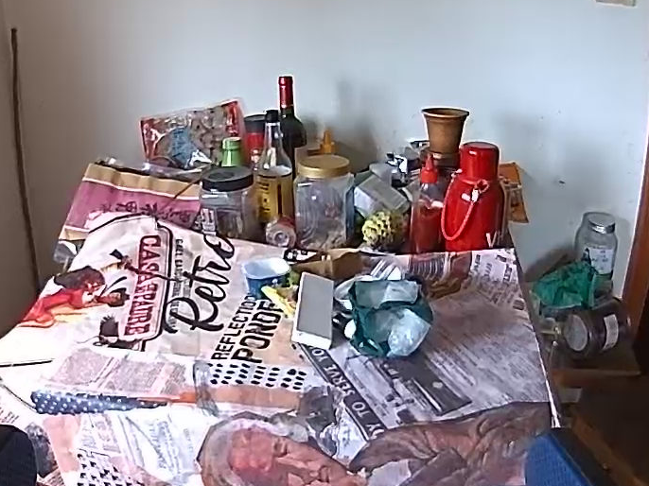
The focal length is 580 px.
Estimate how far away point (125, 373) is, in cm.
72.2
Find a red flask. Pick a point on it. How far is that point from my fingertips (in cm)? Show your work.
Where the fingertips would meet: at (280, 431), depth: about 12.9 cm
Red flask: at (474, 198), depth: about 86.4 cm
Forward = object depth - fingertip depth = 86.4 - 12.9 = 73.5 cm
Right of the fingertips: about 30.7 cm
Down from the fingertips: about -14.9 cm
Straight-line distance = sqrt(forward^2 + right^2 + down^2) = sqrt(73.5^2 + 30.7^2 + (-14.9)^2) = 81.0 cm
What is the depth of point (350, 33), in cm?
111.9
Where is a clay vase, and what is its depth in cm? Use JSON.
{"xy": [443, 121], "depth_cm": 93.9}
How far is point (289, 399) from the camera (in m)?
0.656
